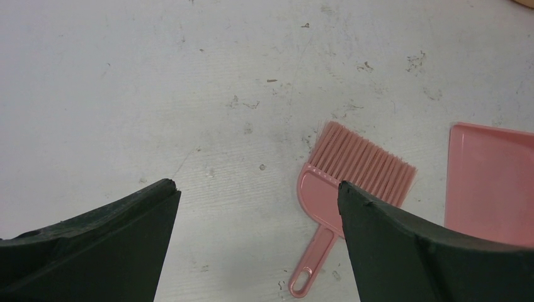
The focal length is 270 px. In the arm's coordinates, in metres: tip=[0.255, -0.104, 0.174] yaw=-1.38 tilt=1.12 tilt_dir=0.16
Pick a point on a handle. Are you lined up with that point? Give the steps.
Handle: at (325, 238)
Going straight down, the gripper lands at: (252, 203)
Gap right in the picture ≈ 0.081 m
Gap up in the picture ≈ -0.038 m
Picture right, in the arm's axes = (cos(yaw), sin(yaw)) = (cos(-1.38), sin(-1.38)) = (0.190, -0.982)
Picture up, in the arm's axes = (-sin(yaw), cos(yaw)) = (0.982, 0.190)
Move = gap right × picture right + gap up × picture up = 0.081 × (0.190, -0.982) + (-0.038) × (0.982, 0.190) = (-0.022, -0.087) m
Goal = tip + move = (0.255, -0.104) + (-0.022, -0.087) = (0.233, -0.191) m
Distance to move = √((-0.022)² + (-0.087)²) = 0.090 m
Lined up (within 0.02 m)? 0.090 ≥ 0.02, so no
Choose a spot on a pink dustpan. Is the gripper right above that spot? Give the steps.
Pink dustpan: at (490, 173)
Going straight down, the gripper lands at: (252, 203)
Gap right in the picture ≈ 0.288 m
Gap up in the picture ≈ 0.038 m
Picture right, in the arm's axes = (cos(yaw), sin(yaw)) = (cos(-1.38), sin(-1.38)) = (0.190, -0.982)
Picture up, in the arm's axes = (-sin(yaw), cos(yaw)) = (0.982, 0.190)
Move = gap right × picture right + gap up × picture up = 0.288 × (0.190, -0.982) + 0.038 × (0.982, 0.190) = (0.092, -0.276) m
Goal = tip + move = (0.255, -0.104) + (0.092, -0.276) = (0.347, -0.380) m
Distance to move = √(0.092² + (-0.276)²) = 0.291 m
Lined up (within 0.02 m)? 0.291 ≥ 0.02, so no
